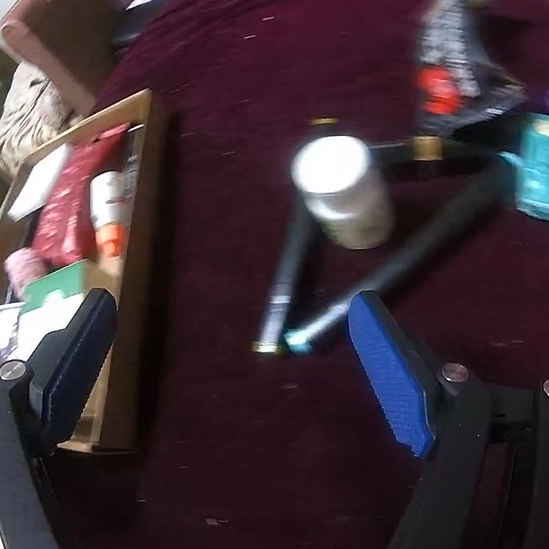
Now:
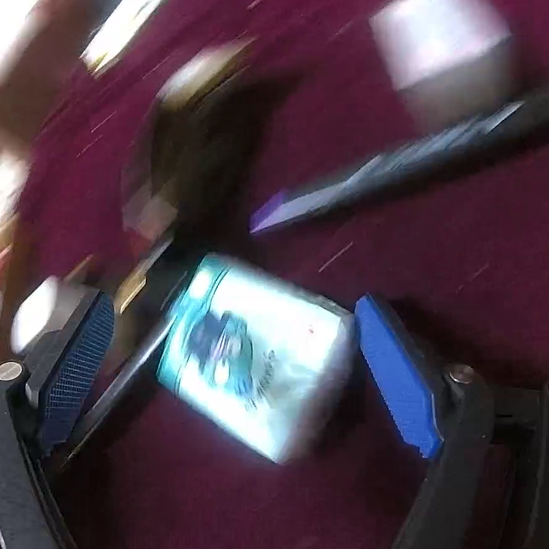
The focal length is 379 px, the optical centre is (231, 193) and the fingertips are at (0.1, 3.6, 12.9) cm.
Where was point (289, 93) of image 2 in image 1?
[524, 32]
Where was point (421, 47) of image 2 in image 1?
out of view
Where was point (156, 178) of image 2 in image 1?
[483, 45]
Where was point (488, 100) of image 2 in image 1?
out of view
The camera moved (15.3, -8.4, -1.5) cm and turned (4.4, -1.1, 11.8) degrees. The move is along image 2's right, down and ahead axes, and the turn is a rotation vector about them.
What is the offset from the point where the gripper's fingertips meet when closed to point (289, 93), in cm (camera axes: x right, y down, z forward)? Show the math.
Same point in image 1: (524, 32)
Lens distortion: too large to triangulate
Depth by eye ≈ 21.0 cm
Right of the camera ≈ 3.3 cm
Down from the camera ≈ -5.7 cm
From the fingertips = (right, down, depth) - fingertips = (3.3, -5.7, 21.0) - (0.1, 3.6, 12.9) = (3.2, -9.3, 8.1) cm
Between the fingers? no
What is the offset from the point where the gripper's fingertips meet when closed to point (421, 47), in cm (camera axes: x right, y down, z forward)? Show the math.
Same point in image 1: out of view, so can't triangulate
Depth by eye ≈ 11.8 cm
Right of the camera ≈ 6.9 cm
Down from the camera ≈ -5.3 cm
From the fingertips = (right, down, depth) - fingertips = (6.9, -5.3, 11.8) - (0.1, 3.6, 12.9) = (6.8, -8.9, -1.1) cm
Between the fingers? no
